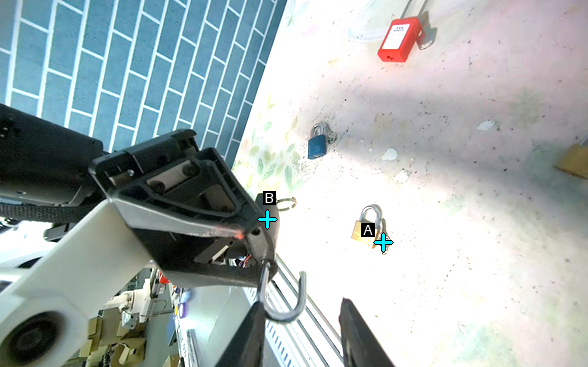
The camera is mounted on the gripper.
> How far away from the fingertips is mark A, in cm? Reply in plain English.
Roughly 21.2 centimetres.
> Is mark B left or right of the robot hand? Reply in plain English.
Mark B? left.
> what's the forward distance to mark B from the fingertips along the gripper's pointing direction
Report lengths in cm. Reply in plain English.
Roughly 3.7 centimetres.
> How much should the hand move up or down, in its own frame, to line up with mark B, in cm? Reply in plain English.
Just 2.2 centimetres up.
